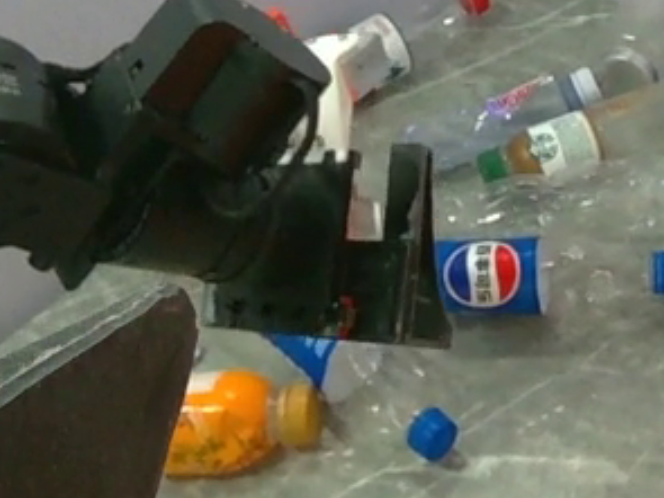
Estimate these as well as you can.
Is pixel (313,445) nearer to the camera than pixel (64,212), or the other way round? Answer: pixel (64,212)
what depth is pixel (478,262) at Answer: 67.0 cm
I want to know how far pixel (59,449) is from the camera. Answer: 11.5 cm
